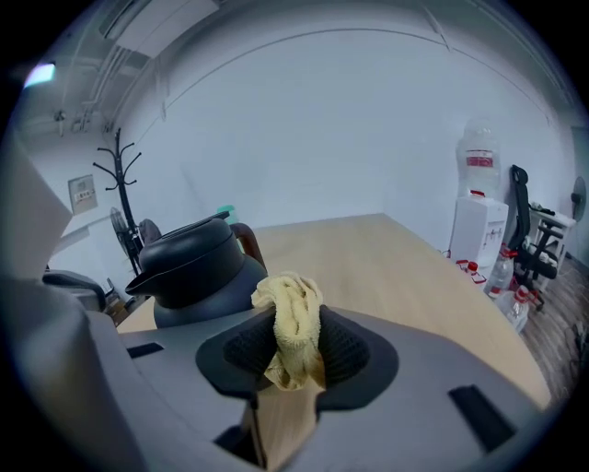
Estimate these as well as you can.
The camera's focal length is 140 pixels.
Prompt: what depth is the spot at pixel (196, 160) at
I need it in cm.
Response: ~96.0 centimetres

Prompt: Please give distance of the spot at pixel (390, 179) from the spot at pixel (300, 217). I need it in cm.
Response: ~64.5 centimetres

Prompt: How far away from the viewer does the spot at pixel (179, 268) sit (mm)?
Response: ~84 millimetres

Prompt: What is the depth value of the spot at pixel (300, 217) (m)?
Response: ~0.966 metres

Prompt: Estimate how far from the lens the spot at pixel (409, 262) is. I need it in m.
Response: ~0.332 metres

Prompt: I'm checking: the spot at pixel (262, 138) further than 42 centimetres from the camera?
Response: yes

